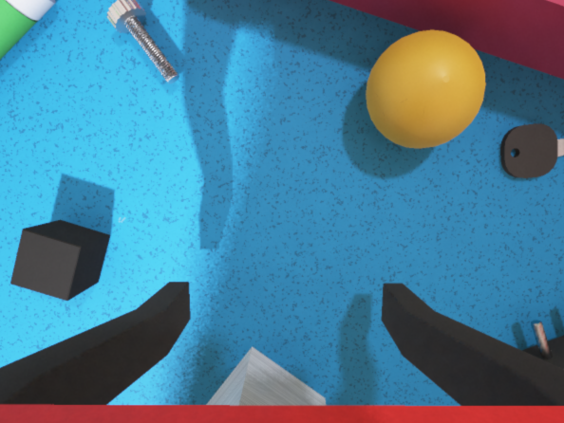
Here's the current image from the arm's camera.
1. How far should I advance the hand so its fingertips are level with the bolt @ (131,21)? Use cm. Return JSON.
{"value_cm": 1.8}
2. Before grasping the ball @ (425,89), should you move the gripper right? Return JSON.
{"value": true}
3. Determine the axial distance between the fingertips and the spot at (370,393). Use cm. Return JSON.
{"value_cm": 2.6}
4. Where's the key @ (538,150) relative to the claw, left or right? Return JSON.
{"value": "right"}
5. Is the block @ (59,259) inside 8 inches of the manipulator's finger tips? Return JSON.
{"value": true}
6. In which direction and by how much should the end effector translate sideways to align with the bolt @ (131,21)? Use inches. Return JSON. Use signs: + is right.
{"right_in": -2.5}
